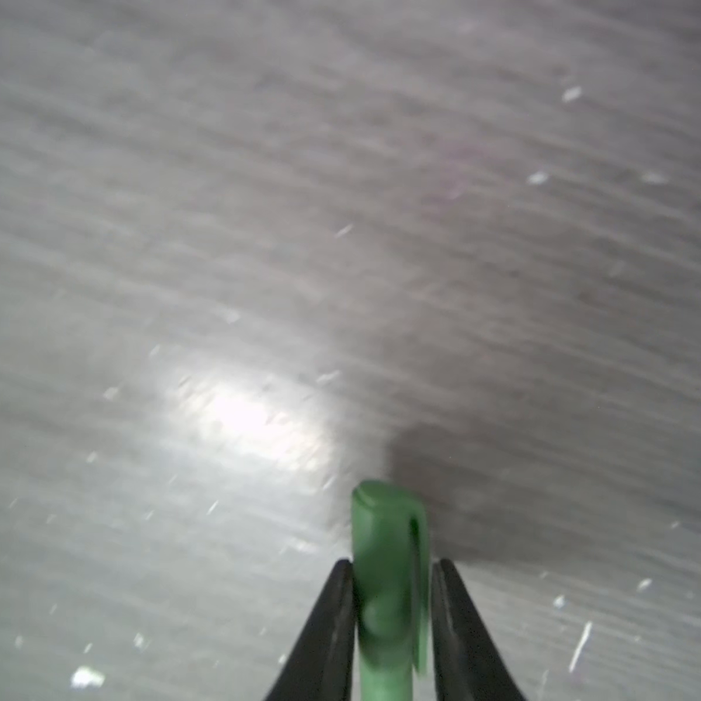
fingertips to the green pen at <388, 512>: 1 in
